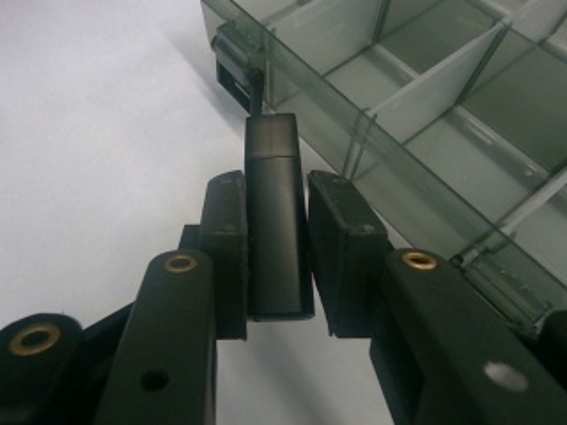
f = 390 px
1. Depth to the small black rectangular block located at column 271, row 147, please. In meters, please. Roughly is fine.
0.11
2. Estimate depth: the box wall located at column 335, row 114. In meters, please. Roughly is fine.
0.12
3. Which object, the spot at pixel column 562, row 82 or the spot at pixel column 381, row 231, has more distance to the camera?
spot at pixel column 562, row 82
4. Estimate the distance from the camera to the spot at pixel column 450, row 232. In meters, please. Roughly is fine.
0.11
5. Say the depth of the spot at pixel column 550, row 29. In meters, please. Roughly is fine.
0.18
